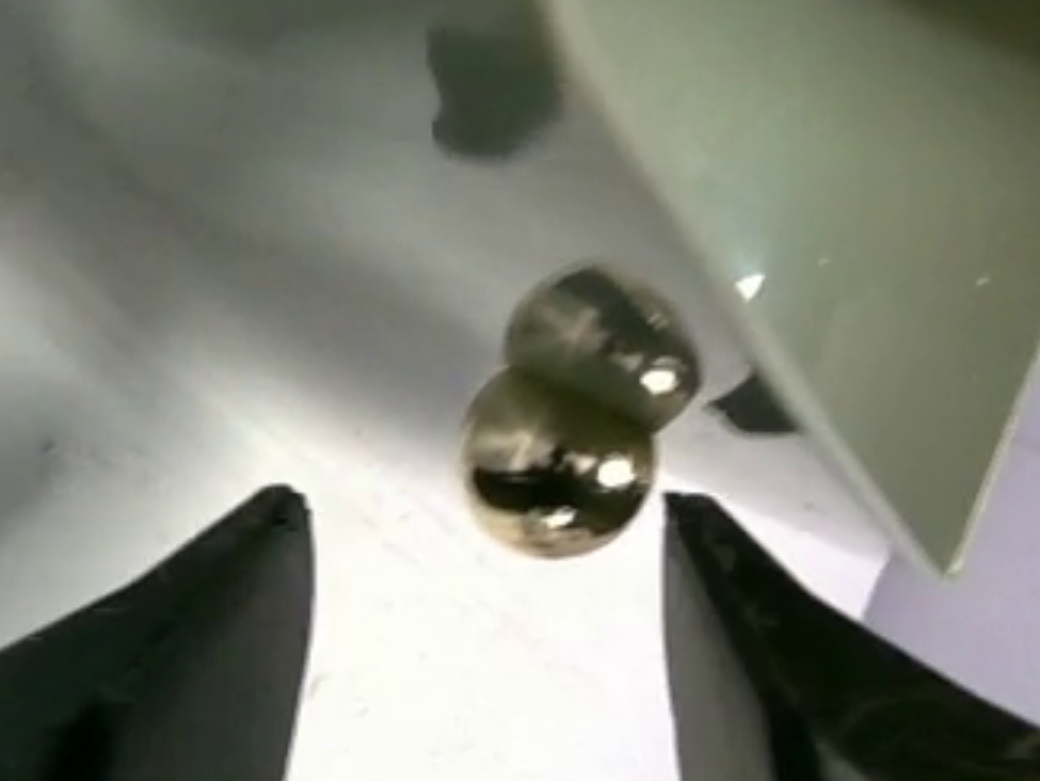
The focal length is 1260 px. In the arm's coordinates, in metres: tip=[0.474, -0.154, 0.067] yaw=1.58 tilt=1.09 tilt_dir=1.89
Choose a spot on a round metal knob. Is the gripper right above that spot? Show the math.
Round metal knob: at (558, 468)
Going straight down, the gripper lands at: (484, 518)
Error right in the image ≈ 0.001 m
Error up in the image ≈ 0.011 m
Image right, in the arm's axes = (cos(yaw), sin(yaw)) = (cos(1.58), sin(1.58)) = (-0.009, 1.000)
Image up, in the arm's axes = (-sin(yaw), cos(yaw)) = (-1.000, -0.009)
Move = error right × image right + error up × image up = 0.001 × (-0.009, 1.000) + 0.011 × (-1.000, -0.009) = (-0.011, 0.001) m
Target = tip + move = (0.474, -0.154) + (-0.011, 0.001) = (0.463, -0.153) m
Length of the move = √((-0.011)² + 0.001²) = 0.011 m
Lined up (within 0.02 m)? 0.011 < 0.02, so yes
